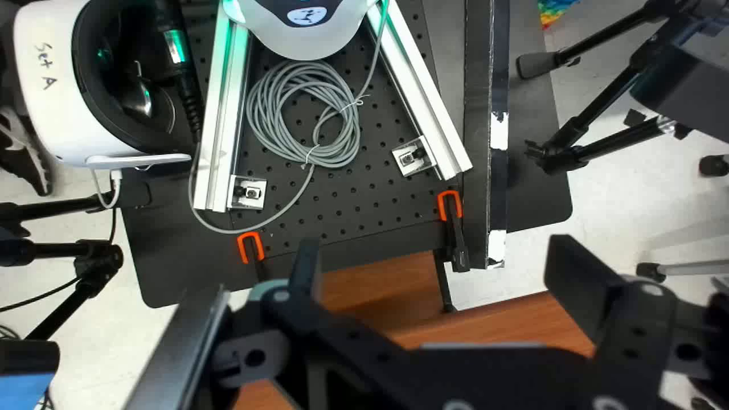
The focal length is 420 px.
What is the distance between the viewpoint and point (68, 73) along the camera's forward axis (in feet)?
1.34

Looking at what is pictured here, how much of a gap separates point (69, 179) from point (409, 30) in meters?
1.22

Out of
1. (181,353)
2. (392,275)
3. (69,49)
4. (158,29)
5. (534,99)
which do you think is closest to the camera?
(181,353)

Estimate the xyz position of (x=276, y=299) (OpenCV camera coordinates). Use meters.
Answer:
(-0.024, 0.025, 0.112)

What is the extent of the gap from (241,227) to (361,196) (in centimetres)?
16.8

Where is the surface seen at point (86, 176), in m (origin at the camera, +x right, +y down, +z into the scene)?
(-0.858, -0.092, 1.288)

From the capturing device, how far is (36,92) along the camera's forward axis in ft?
1.34

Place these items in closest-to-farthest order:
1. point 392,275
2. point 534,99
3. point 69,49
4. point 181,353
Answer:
point 181,353, point 69,49, point 534,99, point 392,275

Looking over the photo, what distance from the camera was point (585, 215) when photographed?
130.3cm

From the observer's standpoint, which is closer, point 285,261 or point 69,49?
point 69,49

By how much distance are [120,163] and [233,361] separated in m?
0.42

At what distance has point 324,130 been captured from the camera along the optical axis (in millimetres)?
560

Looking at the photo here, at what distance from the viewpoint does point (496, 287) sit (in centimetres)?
131.5

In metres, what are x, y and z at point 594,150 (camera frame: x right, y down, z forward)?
(0.236, -0.058, 0.428)

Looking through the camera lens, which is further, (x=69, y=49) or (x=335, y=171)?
(x=335, y=171)

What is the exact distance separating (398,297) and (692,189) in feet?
3.23

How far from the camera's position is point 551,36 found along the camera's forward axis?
1.22 m

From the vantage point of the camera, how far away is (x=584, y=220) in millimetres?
1304

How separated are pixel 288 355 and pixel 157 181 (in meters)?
0.54

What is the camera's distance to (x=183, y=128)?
553mm

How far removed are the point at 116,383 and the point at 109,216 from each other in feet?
1.76

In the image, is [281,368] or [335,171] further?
[335,171]

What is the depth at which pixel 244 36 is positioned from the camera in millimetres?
531
